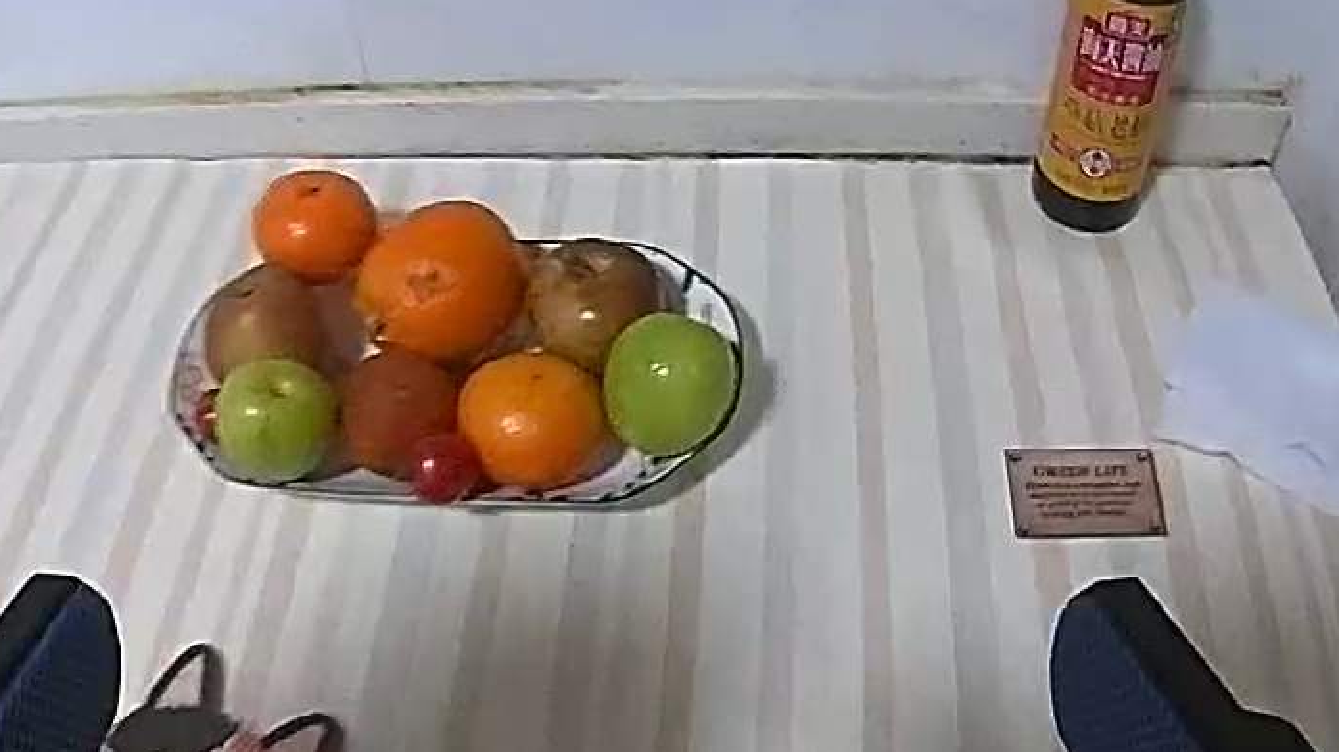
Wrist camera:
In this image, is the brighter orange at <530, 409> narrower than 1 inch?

no

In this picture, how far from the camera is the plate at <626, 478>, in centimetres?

51.8 centimetres

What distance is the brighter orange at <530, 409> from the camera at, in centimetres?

49.5 centimetres

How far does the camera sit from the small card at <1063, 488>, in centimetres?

50.4 centimetres

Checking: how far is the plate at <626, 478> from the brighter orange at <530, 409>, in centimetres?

5.8 centimetres

